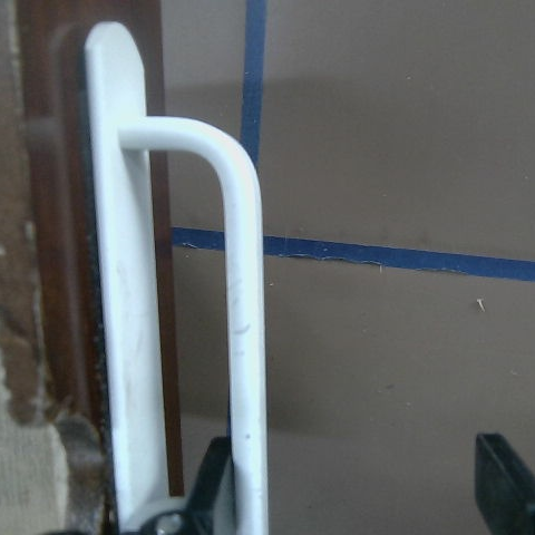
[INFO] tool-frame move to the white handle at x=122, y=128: left by 5.3 cm, up by 9.2 cm and back by 4.4 cm
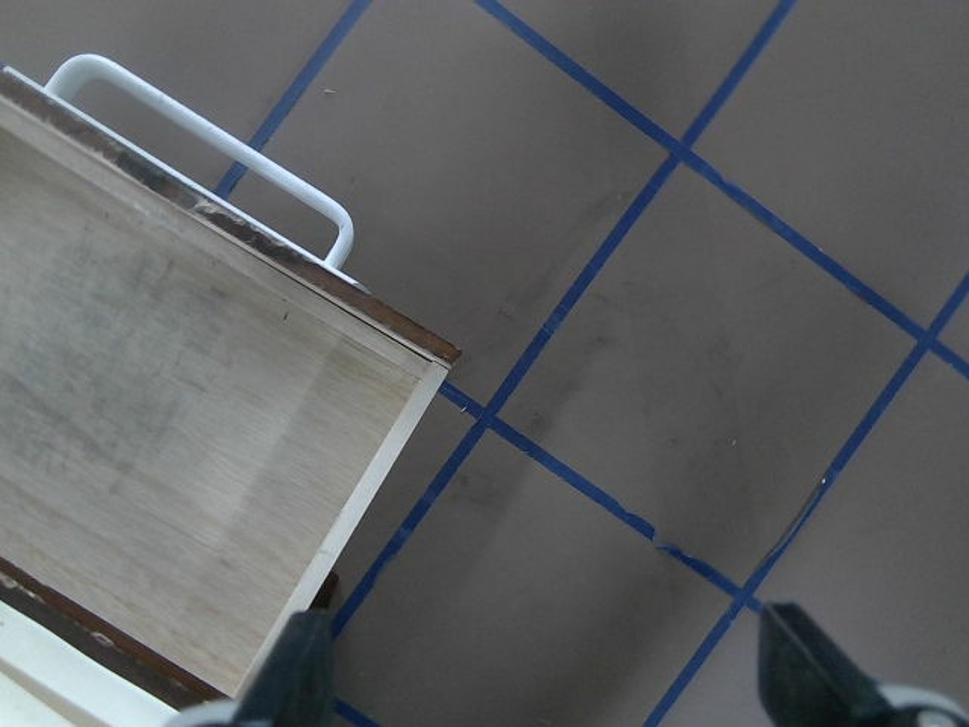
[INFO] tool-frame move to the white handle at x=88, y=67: left by 20.8 cm, up by 18.4 cm and forward by 19.9 cm
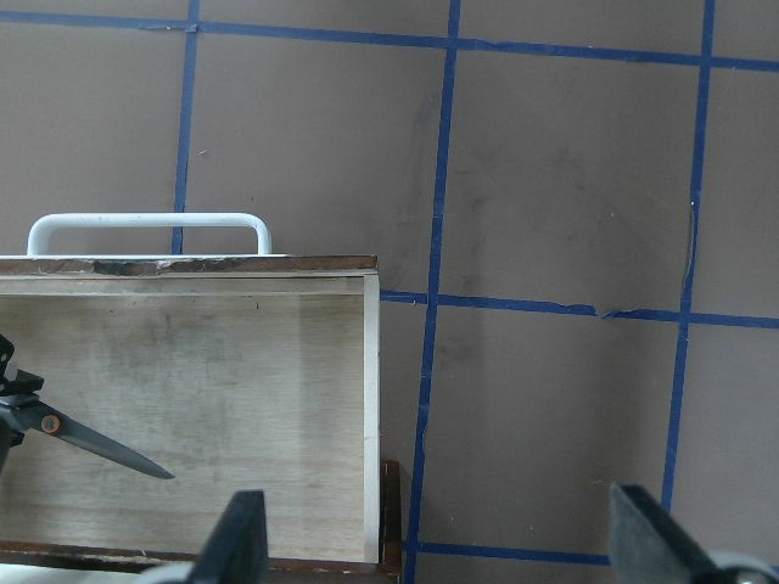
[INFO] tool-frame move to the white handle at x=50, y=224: left by 24.7 cm, up by 8.2 cm and forward by 23.1 cm
